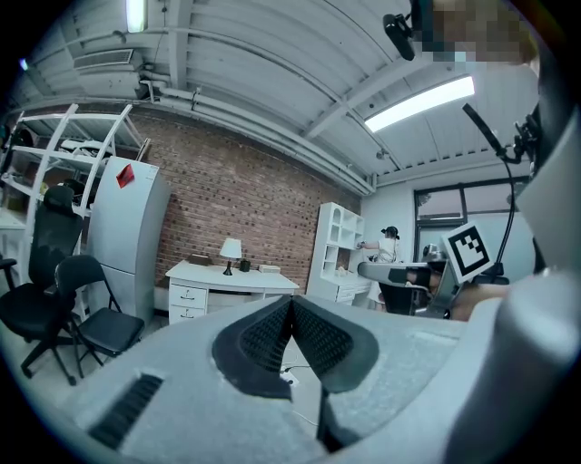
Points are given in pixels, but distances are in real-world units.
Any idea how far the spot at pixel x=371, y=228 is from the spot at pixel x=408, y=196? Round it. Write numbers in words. ninety-eight centimetres
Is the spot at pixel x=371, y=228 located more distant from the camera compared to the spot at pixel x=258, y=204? yes
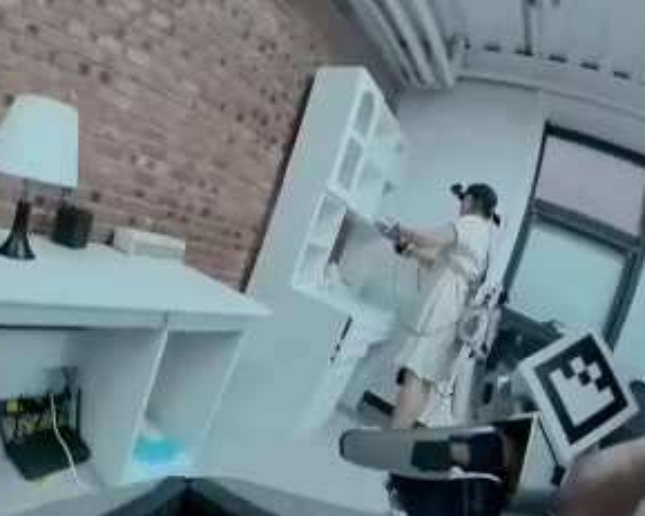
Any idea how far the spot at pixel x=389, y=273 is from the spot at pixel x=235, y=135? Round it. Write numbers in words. one hundred fifty-four centimetres
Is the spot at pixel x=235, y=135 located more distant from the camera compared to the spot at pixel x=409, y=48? no
